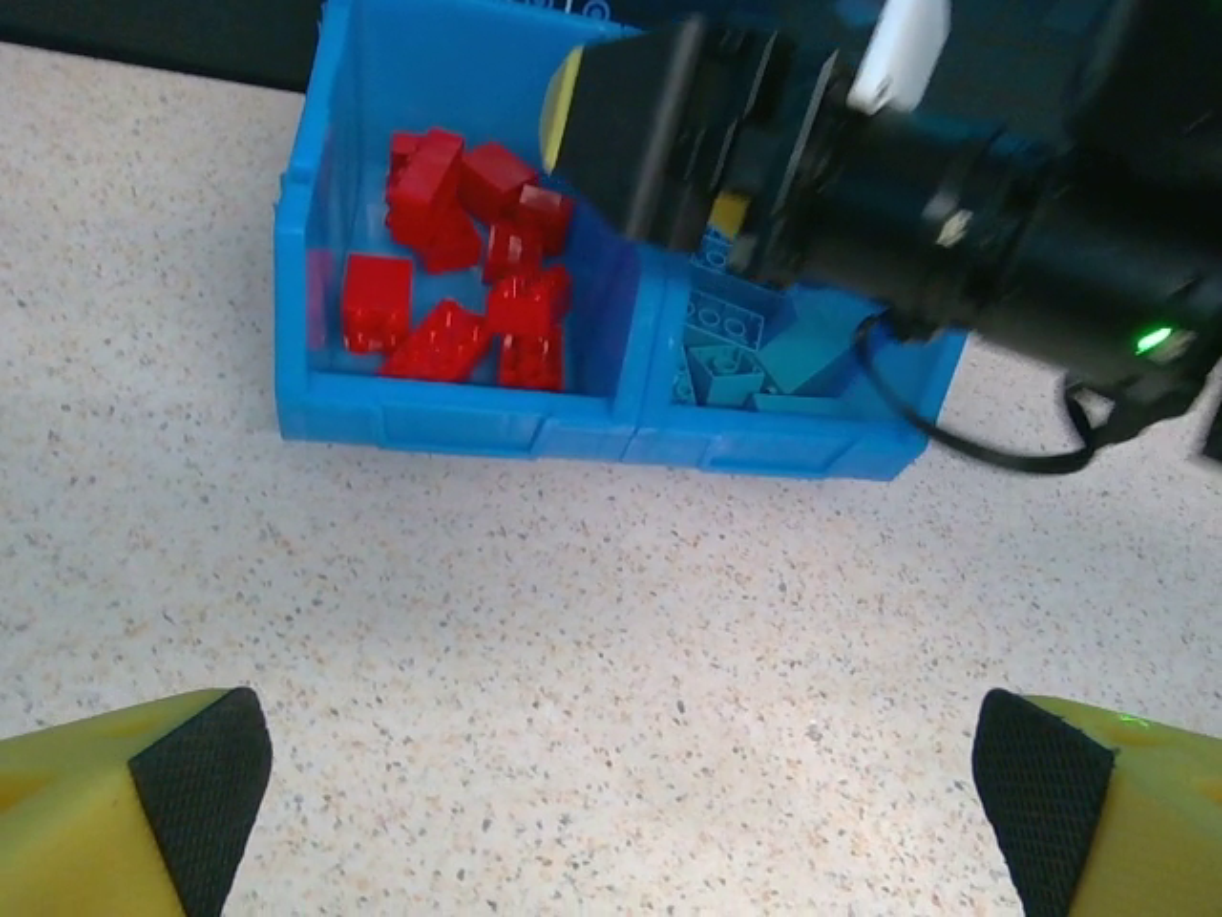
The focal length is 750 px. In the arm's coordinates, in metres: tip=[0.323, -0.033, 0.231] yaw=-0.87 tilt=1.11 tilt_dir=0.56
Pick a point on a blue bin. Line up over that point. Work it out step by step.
Blue bin: at (459, 425)
Where the gripper would land: (454, 893)
Offset right in the picture ≈ -0.025 m
Offset up in the picture ≈ 0.172 m
Picture right, in the arm's axes = (cos(yaw), sin(yaw)) = (cos(-0.87), sin(-0.87)) = (0.645, -0.764)
Picture up, in the arm's axes = (-sin(yaw), cos(yaw)) = (0.764, 0.645)
Move = offset right × picture right + offset up × picture up = -0.025 × (0.645, -0.764) + 0.172 × (0.764, 0.645) = (0.115, 0.130) m
New position = tip + move = (0.323, -0.033) + (0.115, 0.130) = (0.438, 0.097) m
Distance to move = √(0.115² + 0.130²) = 0.174 m
Already lined up (within 0.02 m)? 0.174 ≥ 0.02, so no
